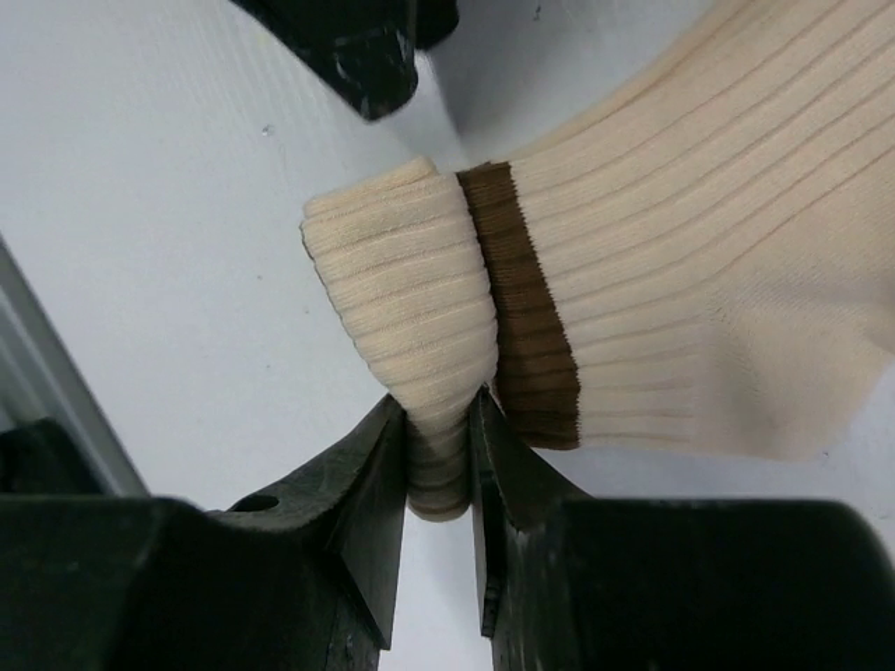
Q: distance camera the beige sock at (688, 250)
A: Roughly 4.9 inches from the viewpoint.
Q: What left-right shift would put the TCP in line with the beige sock at (688, 250)?
A: Approximately 2.2 inches to the right.
